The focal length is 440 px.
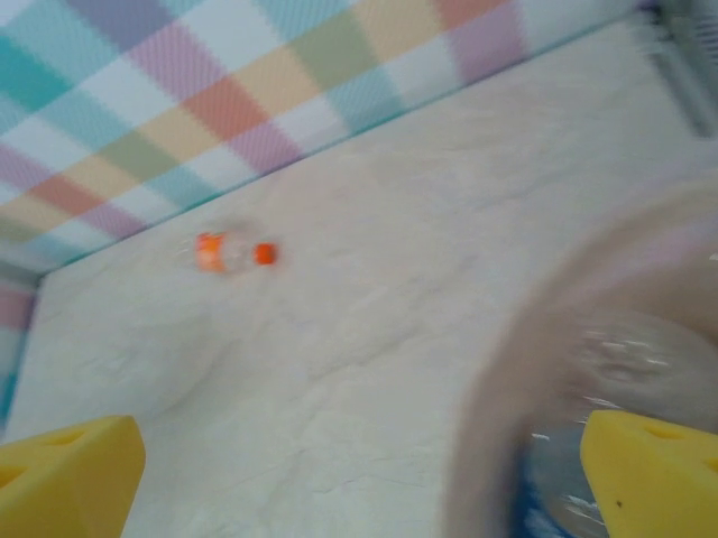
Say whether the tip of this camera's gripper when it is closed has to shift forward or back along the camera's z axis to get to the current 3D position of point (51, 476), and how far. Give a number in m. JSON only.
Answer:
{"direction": "back", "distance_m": 0.026}

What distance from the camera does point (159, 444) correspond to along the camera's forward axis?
0.605 metres

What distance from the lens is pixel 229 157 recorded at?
27.39 inches

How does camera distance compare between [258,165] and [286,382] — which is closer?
[286,382]

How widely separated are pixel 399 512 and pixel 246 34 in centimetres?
55.3

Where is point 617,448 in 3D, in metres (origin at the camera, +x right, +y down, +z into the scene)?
(0.049, 0.033, 0.081)

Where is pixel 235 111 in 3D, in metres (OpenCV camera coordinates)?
(-0.167, -0.224, 0.618)

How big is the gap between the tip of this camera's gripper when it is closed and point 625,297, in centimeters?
14.0

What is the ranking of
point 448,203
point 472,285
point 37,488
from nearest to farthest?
point 37,488 < point 472,285 < point 448,203

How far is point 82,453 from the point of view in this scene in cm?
7.5

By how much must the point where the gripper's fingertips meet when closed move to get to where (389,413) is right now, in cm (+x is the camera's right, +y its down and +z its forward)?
(3.7, 11.9, 38.2)

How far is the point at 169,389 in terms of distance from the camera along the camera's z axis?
0.634 meters

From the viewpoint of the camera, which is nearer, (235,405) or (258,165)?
(235,405)

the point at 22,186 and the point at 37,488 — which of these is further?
the point at 22,186

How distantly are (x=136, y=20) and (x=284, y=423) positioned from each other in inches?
19.42

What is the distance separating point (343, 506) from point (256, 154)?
1.680 ft

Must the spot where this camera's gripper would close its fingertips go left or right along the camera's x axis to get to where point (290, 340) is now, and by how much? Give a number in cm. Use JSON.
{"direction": "left", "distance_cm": 8.4}

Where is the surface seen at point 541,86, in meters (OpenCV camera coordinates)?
(0.232, -0.227, 0.541)

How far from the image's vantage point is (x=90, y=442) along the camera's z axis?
0.077 meters

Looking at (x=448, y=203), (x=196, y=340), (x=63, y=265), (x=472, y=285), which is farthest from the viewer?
(x=63, y=265)

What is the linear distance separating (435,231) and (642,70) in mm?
289

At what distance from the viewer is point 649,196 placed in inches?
17.16

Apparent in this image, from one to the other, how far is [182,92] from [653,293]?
587 millimetres

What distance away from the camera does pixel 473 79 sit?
605 mm

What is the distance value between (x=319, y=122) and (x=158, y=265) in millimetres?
369

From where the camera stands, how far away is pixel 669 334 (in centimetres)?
17.6

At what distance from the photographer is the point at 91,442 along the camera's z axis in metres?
0.077
